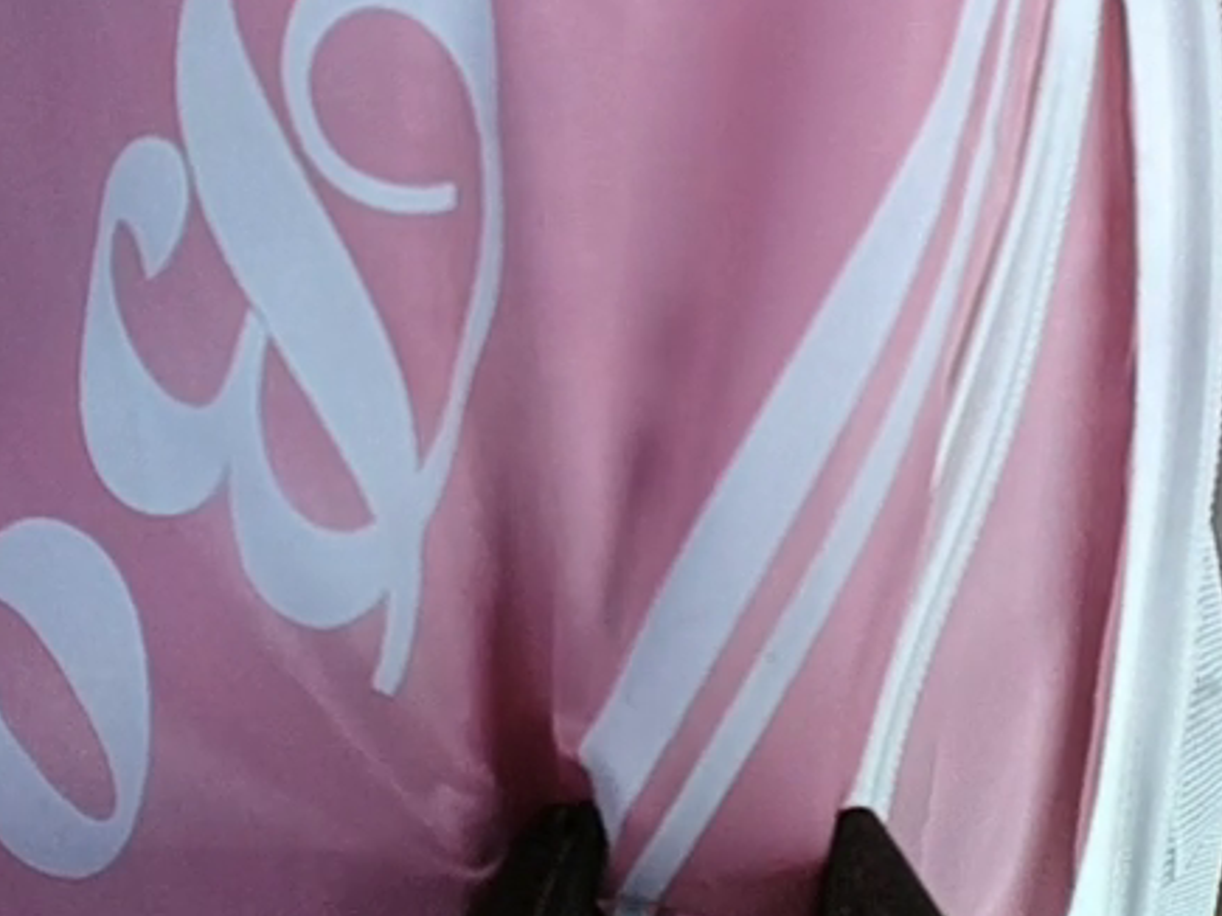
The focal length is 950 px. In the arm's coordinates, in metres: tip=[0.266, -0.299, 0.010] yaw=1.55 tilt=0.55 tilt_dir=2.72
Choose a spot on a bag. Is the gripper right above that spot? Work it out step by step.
Bag: at (507, 206)
Where the gripper would land: (704, 853)
Error right in the image ≈ -0.021 m
Error up in the image ≈ 0.069 m
Image right, in the arm's axes = (cos(yaw), sin(yaw)) = (cos(1.55), sin(1.55)) = (0.021, 1.000)
Image up, in the arm's axes = (-sin(yaw), cos(yaw)) = (-1.000, 0.021)
Move = error right × image right + error up × image up = -0.021 × (0.021, 1.000) + 0.069 × (-1.000, 0.021) = (-0.069, -0.020) m
Target = tip + move = (0.266, -0.299) + (-0.069, -0.020) = (0.197, -0.319) m
Length of the move = √((-0.069)² + (-0.020)²) = 0.072 m
Lined up (within 0.02 m)? 0.072 ≥ 0.02, so no
